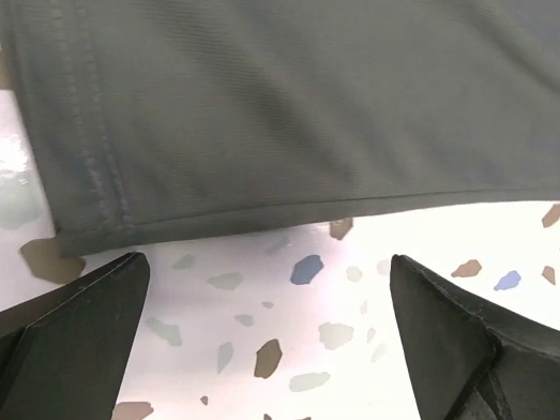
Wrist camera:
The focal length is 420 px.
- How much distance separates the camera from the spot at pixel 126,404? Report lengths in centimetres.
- The camera is separated from the spot at pixel 126,404 by 17.4cm.
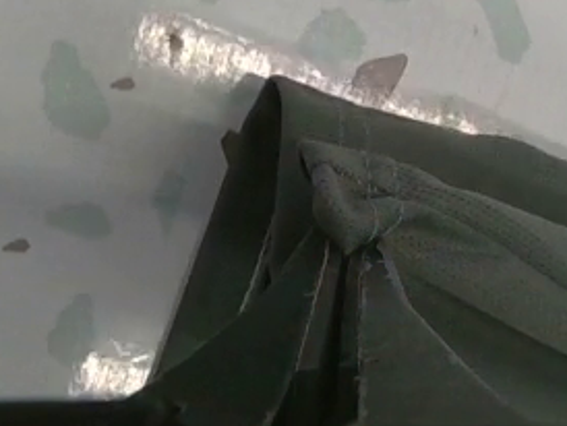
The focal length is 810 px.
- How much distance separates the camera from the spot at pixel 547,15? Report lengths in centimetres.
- The camera is separated from the spot at pixel 547,15 by 21.4cm.
